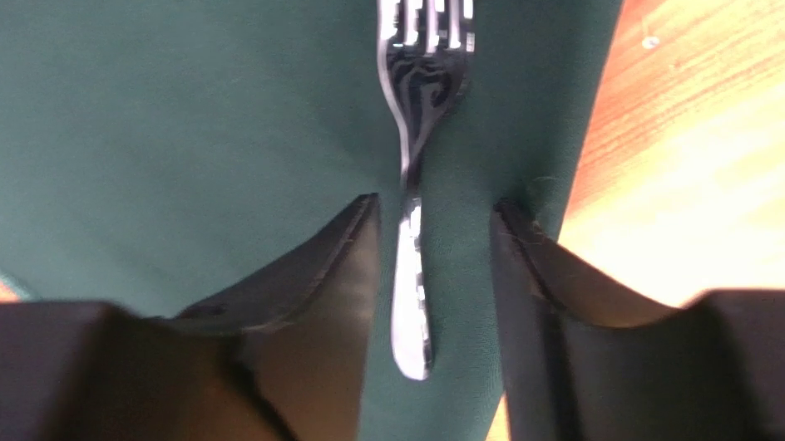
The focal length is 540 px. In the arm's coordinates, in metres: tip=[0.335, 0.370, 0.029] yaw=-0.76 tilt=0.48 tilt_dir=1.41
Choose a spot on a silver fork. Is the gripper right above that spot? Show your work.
Silver fork: at (426, 38)
Going straight down, the gripper lands at: (441, 197)
Gap right in the picture ≈ -0.002 m
Gap up in the picture ≈ 0.049 m
Picture right, in the arm's axes = (cos(yaw), sin(yaw)) = (cos(-0.76), sin(-0.76)) = (0.725, -0.689)
Picture up, in the arm's axes = (-sin(yaw), cos(yaw)) = (0.689, 0.725)
Move = gap right · picture right + gap up · picture up = -0.002 · (0.725, -0.689) + 0.049 · (0.689, 0.725) = (0.032, 0.037) m
New position = tip + move = (0.335, 0.370) + (0.032, 0.037) = (0.367, 0.407) m
Length of the move = √(0.032² + 0.037²) = 0.049 m
Lined up (within 0.02 m)? 0.049 ≥ 0.02, so no
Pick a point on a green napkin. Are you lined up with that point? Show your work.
Green napkin: at (152, 124)
Going straight down, the gripper lands at: (441, 197)
Gap right in the picture ≈ -0.095 m
Gap up in the picture ≈ 0.014 m
Picture right, in the arm's axes = (cos(yaw), sin(yaw)) = (cos(-0.76), sin(-0.76)) = (0.725, -0.689)
Picture up, in the arm's axes = (-sin(yaw), cos(yaw)) = (0.689, 0.725)
Move = gap right · picture right + gap up · picture up = -0.095 · (0.725, -0.689) + 0.014 · (0.689, 0.725) = (-0.059, 0.076) m
New position = tip + move = (0.335, 0.370) + (-0.059, 0.076) = (0.276, 0.446) m
Length of the move = √((-0.059)² + 0.076²) = 0.096 m
Lined up (within 0.02 m)? 0.096 ≥ 0.02, so no
